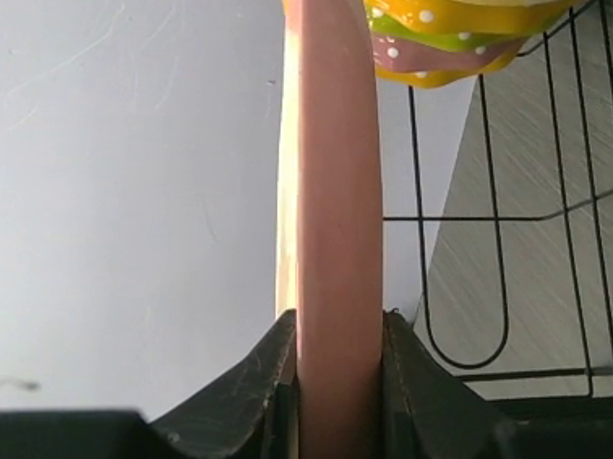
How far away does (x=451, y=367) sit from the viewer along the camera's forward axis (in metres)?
0.596

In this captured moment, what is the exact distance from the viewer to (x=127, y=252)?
2.190ft

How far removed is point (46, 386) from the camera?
740 millimetres

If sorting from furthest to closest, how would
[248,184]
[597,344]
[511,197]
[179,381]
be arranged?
[179,381] → [248,184] → [511,197] → [597,344]

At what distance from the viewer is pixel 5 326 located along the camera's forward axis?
0.687 metres

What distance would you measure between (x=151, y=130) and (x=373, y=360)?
535 mm

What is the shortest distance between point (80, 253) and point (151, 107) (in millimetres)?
174

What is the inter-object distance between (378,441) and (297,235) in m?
0.037

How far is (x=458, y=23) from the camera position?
32.0 centimetres

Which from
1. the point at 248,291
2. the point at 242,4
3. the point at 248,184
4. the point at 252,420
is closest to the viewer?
the point at 252,420

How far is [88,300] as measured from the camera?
2.264 ft

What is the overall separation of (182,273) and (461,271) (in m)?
0.298

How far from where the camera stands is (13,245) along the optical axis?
0.639m

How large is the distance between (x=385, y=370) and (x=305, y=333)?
0.014 metres

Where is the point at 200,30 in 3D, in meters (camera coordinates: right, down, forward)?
(-0.091, -0.172, 0.562)

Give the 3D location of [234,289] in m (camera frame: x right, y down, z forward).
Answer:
(-0.079, 0.068, 0.717)

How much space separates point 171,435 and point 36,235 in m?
0.617

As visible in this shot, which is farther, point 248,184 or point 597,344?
point 248,184

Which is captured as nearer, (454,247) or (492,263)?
(492,263)

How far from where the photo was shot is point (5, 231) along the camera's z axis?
2.068 ft

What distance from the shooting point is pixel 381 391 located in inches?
4.02

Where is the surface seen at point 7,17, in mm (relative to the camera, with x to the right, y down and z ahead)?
(-241, -171, 533)
